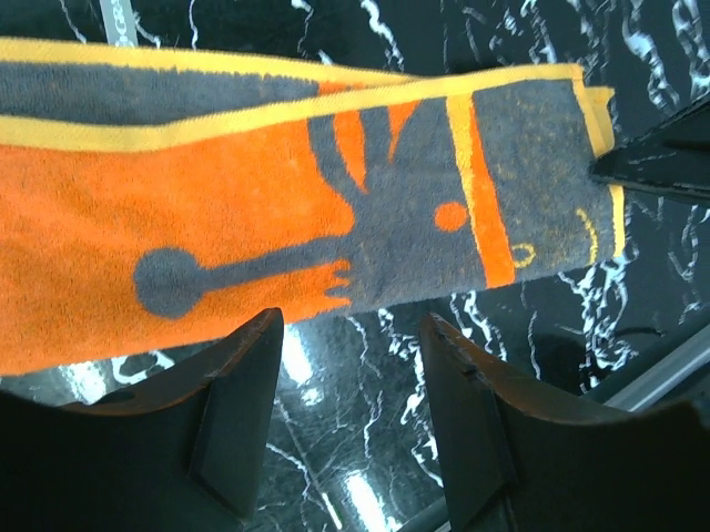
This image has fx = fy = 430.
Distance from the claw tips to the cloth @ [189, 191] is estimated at 4.3 inches.
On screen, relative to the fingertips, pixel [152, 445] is lower.
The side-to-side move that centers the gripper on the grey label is 4.2 inches to the left.
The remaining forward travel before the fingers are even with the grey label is 4.9 inches.
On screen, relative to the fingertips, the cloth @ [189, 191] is higher.
